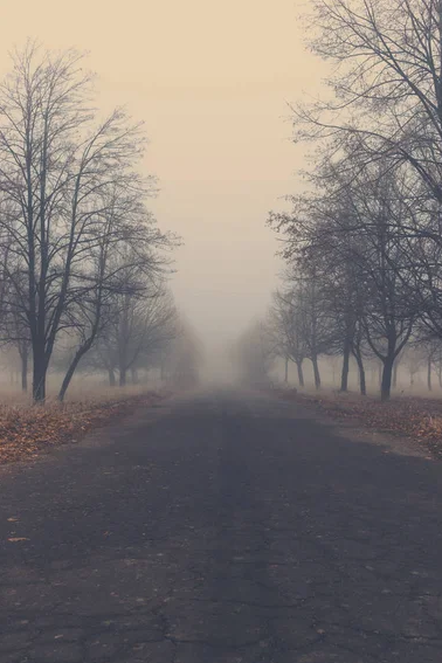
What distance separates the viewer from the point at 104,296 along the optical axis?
19719 mm

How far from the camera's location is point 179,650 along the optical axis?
2948 millimetres

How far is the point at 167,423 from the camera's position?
15044mm

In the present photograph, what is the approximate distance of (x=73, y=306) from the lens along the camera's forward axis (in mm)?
20655

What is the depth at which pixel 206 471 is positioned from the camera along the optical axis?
8.07 meters

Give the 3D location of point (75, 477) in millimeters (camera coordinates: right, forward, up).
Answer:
(-2141, 7630, -2151)

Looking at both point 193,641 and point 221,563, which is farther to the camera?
point 221,563

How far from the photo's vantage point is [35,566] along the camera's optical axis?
4.24 metres

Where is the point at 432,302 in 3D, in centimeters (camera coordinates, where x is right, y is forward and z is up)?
(568, 1402, 78)

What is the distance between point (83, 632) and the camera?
3.16m

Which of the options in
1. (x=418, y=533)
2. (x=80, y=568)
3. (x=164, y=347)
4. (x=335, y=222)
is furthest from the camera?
(x=164, y=347)

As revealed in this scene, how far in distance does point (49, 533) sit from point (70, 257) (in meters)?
15.1

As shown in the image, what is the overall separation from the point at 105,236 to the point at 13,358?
3691 centimetres

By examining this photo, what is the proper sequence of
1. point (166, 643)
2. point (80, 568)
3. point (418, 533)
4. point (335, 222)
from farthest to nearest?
1. point (335, 222)
2. point (418, 533)
3. point (80, 568)
4. point (166, 643)

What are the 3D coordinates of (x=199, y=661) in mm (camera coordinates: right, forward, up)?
(-120, 2847, -1820)

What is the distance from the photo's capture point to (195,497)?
21.2 feet

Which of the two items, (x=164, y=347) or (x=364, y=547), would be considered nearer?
(x=364, y=547)

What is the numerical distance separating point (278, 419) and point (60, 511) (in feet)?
37.2

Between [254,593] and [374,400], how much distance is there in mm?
21490

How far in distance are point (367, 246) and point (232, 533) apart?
14340mm

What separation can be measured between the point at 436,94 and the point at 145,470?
1178 centimetres

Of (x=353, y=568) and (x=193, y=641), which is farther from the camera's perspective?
(x=353, y=568)

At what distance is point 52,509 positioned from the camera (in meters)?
5.95
